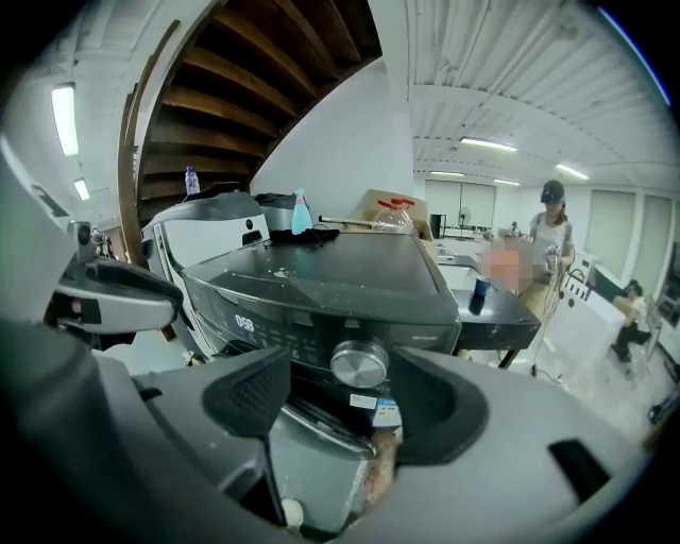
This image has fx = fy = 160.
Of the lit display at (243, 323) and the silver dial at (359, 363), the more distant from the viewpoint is the lit display.
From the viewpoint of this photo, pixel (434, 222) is 553.6 cm away.
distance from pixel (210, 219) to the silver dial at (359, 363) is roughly 72.2 cm
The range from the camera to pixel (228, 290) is 22.0 cm.
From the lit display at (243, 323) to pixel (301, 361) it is 10.9 cm.
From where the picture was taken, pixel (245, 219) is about 68.7 cm away.
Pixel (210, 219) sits 53.0 cm from the camera.
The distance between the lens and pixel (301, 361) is 20.2 cm.
